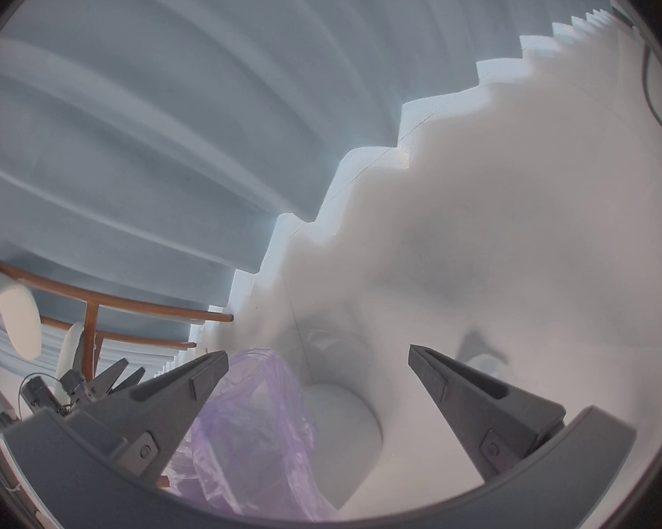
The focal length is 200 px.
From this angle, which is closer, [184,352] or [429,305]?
[429,305]

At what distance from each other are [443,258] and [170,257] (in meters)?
0.581

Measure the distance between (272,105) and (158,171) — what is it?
235mm

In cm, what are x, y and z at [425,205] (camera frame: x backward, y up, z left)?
(-30.7, 9.9, -16.1)

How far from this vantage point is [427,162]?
0.321m

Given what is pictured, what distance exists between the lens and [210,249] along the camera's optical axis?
14.52 inches

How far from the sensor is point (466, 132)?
282mm

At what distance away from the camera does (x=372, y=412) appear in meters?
0.262

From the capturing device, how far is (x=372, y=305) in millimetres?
319

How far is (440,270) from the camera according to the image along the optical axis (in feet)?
0.883

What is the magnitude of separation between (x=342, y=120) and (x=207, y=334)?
81.7 cm

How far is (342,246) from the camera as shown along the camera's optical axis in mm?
391

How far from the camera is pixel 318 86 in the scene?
0.245 m

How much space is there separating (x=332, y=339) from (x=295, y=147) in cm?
35.3

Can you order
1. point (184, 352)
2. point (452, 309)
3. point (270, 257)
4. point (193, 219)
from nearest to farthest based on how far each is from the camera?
point (452, 309) < point (193, 219) < point (270, 257) < point (184, 352)

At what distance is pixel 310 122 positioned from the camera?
0.317 metres

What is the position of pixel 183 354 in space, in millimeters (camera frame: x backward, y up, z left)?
(-749, -440, 699)

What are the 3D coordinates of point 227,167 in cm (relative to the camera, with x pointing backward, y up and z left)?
(-24.9, 14.3, 15.2)

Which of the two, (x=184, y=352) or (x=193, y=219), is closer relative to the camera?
(x=193, y=219)

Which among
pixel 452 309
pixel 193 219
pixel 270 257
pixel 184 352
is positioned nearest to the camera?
pixel 452 309

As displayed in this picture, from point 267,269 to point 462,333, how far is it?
46.9 cm

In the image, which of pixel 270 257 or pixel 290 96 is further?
pixel 270 257

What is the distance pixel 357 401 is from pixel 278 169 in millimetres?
399
